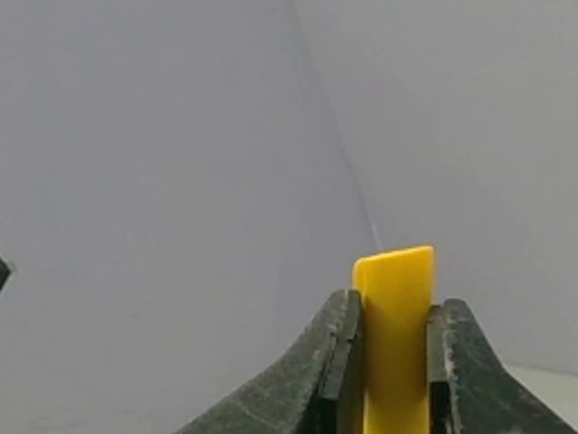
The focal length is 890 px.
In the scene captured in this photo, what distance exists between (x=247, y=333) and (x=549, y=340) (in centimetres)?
29.8

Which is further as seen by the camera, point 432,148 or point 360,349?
point 432,148

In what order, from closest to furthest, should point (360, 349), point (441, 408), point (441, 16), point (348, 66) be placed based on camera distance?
point (441, 408), point (360, 349), point (441, 16), point (348, 66)

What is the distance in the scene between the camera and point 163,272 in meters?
0.854

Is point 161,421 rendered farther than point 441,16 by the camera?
Yes

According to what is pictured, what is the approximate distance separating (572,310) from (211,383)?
35.3 cm

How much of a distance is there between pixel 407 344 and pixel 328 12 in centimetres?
76.7

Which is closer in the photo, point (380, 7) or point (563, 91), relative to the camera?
point (563, 91)

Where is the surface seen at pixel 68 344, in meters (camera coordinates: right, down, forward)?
(-0.186, 0.110, 0.809)

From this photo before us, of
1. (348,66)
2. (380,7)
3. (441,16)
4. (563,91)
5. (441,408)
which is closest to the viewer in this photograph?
(441,408)

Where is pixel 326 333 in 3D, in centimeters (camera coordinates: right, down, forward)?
(0.5, 1.6, 12.4)

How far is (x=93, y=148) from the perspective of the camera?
2.671ft

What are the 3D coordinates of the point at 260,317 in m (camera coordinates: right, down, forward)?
(-0.026, 0.101, 0.909)

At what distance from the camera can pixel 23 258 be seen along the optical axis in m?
0.786

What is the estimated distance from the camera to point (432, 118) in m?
0.825

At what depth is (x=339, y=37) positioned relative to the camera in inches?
34.77

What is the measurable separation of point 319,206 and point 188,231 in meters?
0.150

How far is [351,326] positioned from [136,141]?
0.727 metres

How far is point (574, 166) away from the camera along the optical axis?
711 mm

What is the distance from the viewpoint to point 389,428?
0.147 meters

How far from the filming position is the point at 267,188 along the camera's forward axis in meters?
0.911

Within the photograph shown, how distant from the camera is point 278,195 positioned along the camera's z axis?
3.011 feet

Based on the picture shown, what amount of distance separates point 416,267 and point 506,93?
62.6 centimetres
